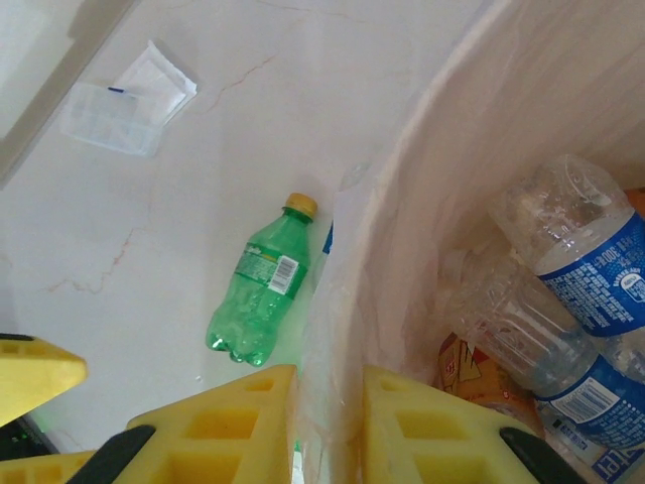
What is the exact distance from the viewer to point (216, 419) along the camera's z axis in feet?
0.235

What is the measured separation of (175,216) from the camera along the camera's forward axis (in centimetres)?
43.5

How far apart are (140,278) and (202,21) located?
312 millimetres

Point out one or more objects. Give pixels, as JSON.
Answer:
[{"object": "small clear bag", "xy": [126, 101]}]

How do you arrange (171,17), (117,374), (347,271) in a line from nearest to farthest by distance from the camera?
(347,271) < (117,374) < (171,17)

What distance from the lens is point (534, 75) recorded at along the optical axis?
134 mm

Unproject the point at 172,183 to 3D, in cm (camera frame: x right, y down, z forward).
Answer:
(-16.6, -6.6, 44.3)

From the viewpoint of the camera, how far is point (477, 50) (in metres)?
0.100

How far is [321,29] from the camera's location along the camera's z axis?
432 mm

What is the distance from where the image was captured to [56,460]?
6.94 inches

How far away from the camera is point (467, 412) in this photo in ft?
0.224

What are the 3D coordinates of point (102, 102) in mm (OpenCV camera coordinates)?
(-255, -163, 458)

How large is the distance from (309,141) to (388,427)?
0.375m

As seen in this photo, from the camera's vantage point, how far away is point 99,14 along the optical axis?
0.524 m

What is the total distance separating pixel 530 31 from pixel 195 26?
0.462 m

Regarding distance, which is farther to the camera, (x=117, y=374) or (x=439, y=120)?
(x=117, y=374)

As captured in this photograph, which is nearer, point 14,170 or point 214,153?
point 214,153

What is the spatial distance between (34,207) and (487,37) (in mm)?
551
